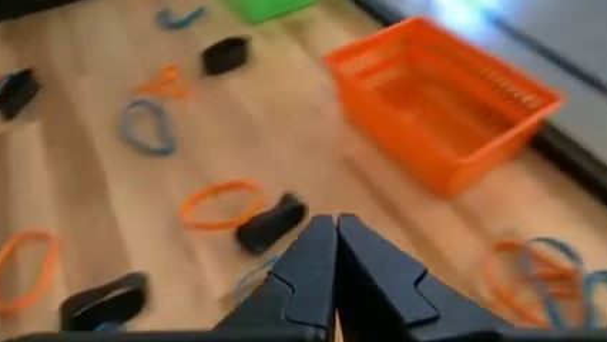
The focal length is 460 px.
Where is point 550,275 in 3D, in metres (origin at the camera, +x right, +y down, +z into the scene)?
(0.160, 0.068, 0.303)

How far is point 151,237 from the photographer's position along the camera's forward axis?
1.096 feet

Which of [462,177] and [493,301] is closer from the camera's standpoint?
[493,301]

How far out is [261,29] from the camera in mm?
517

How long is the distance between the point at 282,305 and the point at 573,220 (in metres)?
0.33

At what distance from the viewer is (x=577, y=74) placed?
180.6 centimetres

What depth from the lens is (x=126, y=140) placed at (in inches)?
15.84

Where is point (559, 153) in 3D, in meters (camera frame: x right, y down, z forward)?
(0.198, -0.014, 0.361)

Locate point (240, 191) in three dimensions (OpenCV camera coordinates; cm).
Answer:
(-4.9, 1.6, 36.1)

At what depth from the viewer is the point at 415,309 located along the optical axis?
0.06m

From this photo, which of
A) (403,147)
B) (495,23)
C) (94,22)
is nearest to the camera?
(403,147)

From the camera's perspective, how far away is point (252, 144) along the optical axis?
1.296ft

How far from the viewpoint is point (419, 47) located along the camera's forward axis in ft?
1.36

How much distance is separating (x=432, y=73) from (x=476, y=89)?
0.05 metres

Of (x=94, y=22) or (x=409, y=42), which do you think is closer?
(x=409, y=42)

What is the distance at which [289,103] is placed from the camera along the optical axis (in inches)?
16.91

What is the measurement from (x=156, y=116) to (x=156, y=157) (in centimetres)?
5.5

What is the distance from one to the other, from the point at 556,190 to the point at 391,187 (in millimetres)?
124

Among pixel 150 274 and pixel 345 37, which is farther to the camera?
pixel 345 37

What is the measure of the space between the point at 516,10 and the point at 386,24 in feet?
6.42

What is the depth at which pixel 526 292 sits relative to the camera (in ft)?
0.97

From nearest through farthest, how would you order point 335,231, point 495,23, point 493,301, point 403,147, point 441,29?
point 335,231 < point 493,301 < point 403,147 < point 441,29 < point 495,23

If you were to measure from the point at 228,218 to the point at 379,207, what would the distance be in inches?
4.43
